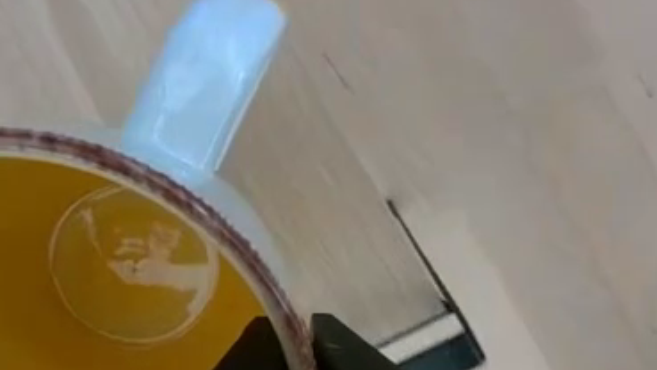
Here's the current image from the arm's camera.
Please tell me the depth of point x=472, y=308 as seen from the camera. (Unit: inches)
roughly 13.1 inches
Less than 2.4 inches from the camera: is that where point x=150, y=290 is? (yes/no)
no
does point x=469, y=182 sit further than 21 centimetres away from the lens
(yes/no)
yes
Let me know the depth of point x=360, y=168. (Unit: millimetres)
roughly 177 millimetres
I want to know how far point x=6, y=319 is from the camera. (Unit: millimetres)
roughly 126 millimetres
